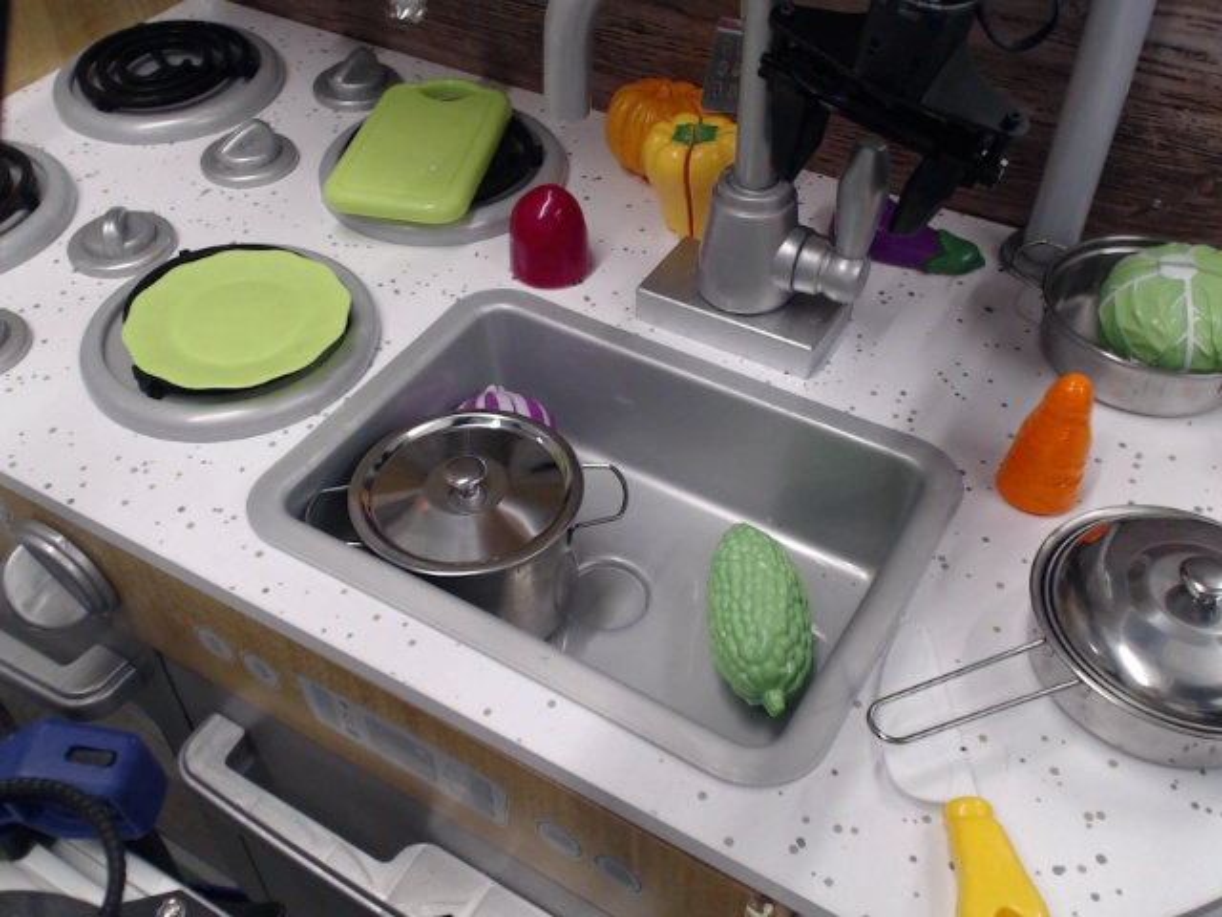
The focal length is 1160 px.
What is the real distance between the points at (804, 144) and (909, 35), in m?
0.09
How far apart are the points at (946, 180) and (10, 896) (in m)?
0.37
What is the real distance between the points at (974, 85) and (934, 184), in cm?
3.7
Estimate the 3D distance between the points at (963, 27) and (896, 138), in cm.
4.5
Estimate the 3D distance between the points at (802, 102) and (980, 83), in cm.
6.4
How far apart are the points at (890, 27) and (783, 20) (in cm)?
5.0
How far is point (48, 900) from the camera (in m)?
0.27
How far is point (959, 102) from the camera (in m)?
0.42
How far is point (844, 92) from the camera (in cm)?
44.3
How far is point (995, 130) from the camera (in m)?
0.41
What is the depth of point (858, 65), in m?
0.42
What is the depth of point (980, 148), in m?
0.43
